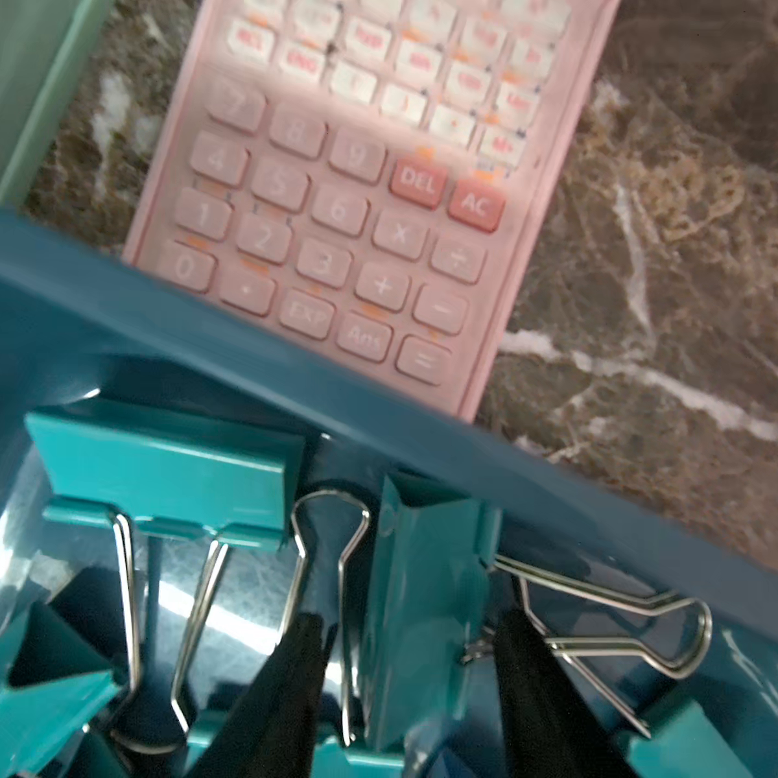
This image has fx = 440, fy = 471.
Prompt: To aim at the pink calculator located at x=359, y=203, where should the TCP go, across and up or down in millimeters? Format: JSON Positive means right and up.
Response: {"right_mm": -10, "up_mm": 80}

Prompt: Please tell me the depth of the pink calculator located at x=359, y=203 as seen from the camera. (Unit: millimeters) Format: JSON
Response: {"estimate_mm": 89}

